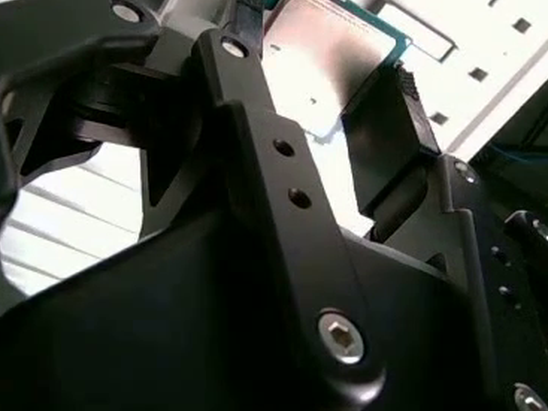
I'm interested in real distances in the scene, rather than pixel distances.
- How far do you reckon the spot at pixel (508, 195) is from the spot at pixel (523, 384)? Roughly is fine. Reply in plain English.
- Roughly 1.53 m.
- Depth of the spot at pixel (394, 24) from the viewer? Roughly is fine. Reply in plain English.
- Depth: 0.34 m.
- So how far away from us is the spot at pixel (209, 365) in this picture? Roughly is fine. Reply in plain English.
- Its depth is about 0.07 m.
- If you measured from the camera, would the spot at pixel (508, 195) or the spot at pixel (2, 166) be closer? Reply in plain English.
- Looks like the spot at pixel (2, 166).
